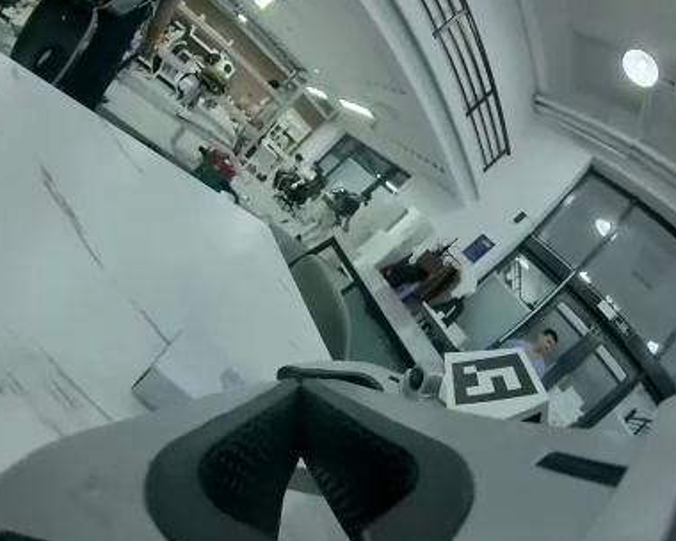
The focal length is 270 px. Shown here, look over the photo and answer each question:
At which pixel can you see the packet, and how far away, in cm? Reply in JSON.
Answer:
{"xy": [185, 371], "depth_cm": 17.0}

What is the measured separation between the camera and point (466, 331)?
155.53 inches

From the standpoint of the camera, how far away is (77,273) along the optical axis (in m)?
0.161

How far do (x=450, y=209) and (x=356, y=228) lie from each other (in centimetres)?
169.2

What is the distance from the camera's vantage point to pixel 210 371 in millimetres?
189

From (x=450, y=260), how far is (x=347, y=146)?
3274 mm

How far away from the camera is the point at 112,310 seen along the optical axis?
175 millimetres

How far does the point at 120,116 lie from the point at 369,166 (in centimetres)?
458.0

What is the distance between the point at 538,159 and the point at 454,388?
17.623 ft

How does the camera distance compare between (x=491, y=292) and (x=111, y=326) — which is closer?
(x=111, y=326)

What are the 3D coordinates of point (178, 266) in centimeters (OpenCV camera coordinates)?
(-18.8, -0.3, 28.5)

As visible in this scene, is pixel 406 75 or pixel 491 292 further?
pixel 491 292

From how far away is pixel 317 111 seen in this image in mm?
5050

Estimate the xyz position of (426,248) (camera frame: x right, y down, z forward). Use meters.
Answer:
(1.360, -0.331, 4.134)

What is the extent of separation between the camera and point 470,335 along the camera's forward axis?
3.902 meters

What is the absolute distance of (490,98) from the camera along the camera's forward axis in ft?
11.039

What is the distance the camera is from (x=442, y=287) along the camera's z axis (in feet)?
12.881
